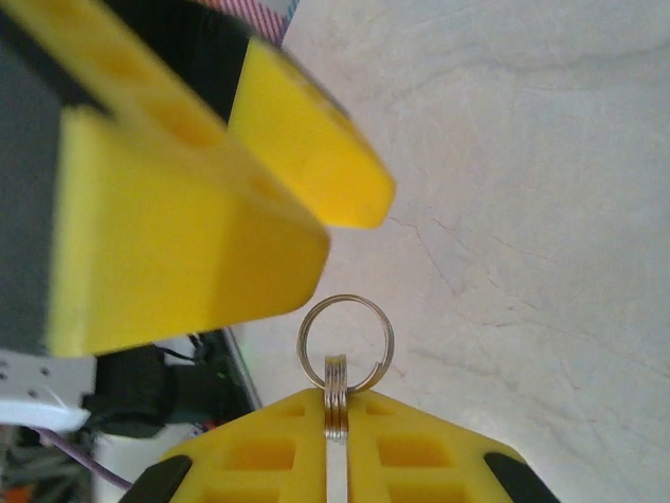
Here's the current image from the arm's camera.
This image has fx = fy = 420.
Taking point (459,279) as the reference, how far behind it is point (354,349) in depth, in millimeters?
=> Approximately 62 mm.
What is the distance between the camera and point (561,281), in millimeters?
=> Somewhere near 213 mm.
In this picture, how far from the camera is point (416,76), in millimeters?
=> It's roughly 327 mm from the lens.
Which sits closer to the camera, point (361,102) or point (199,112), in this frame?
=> Point (199,112), it seems.
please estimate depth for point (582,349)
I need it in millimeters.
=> Roughly 199 mm from the viewpoint.
